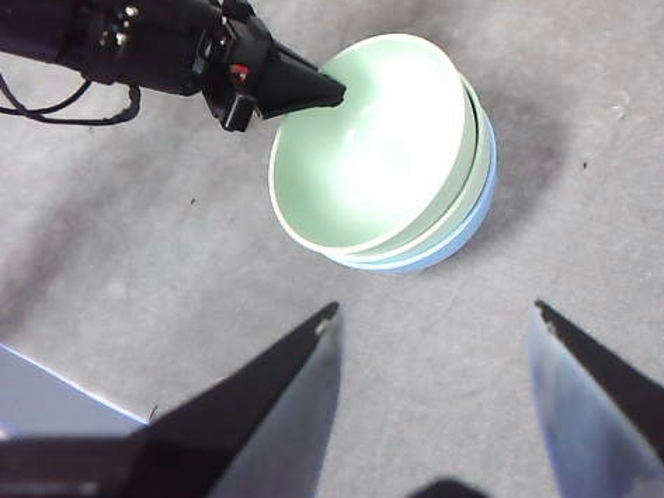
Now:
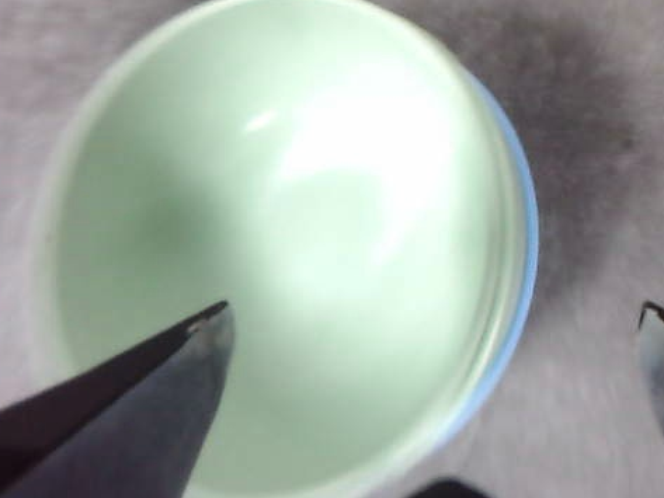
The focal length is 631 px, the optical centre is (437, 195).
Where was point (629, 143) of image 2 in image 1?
[551, 155]
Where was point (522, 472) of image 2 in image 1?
[479, 315]
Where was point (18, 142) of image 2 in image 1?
[187, 141]
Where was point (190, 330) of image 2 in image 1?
on the gripper
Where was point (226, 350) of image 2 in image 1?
on the gripper
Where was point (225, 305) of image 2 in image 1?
on the gripper
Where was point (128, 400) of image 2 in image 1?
on the gripper
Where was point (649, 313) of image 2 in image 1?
on the gripper
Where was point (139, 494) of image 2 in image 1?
on the gripper
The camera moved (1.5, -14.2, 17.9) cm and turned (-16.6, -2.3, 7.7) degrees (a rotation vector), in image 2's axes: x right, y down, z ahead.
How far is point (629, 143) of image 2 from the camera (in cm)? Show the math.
Same point in image 1: (551, 155)
Lens distortion: small
With the camera's turn undone = (551, 155) rotated by (16.6, 2.3, -7.7) degrees = (566, -57)
Shift in y = -57 - 143 = -200 px
Pixels from centre = -57 - 195 = -252 px
Depth = (focal length × move down - pixels from centre × move ahead) / shift = (631 × (-14.2) - (-252) × 17.9) / (-200) = (-8960.2 - (-4510.8)) / (-200) = -4449.4 / (-200) = 22.2 cm
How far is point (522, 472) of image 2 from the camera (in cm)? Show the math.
Same point in image 1: (479, 315)
Lens distortion: small
With the camera's turn undone = (479, 315) rotated by (16.6, 2.3, -7.7) degrees = (507, 123)
Shift in y = 123 - 472 = -349 px
Pixels from centre = 123 - 195 = -72 px
Depth = (focal length × move down - pixels from centre × move ahead) / shift = (631 × (-14.2) - (-72) × 17.9) / (-349) = (-8960.2 - (-1288.8)) / (-349) = -7671.4 / (-349) = 22.0 cm
